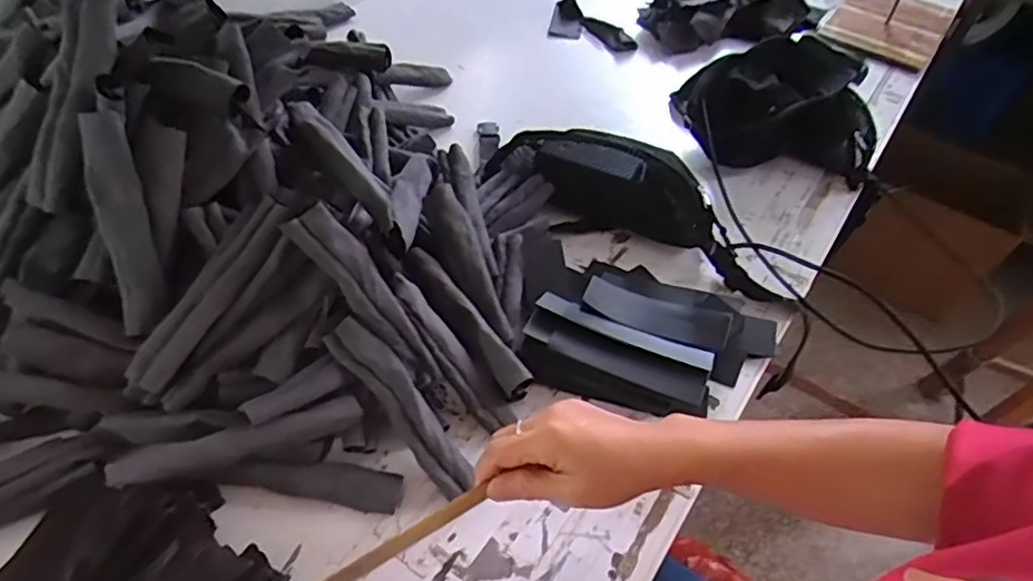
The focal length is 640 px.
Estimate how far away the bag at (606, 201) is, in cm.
77.3
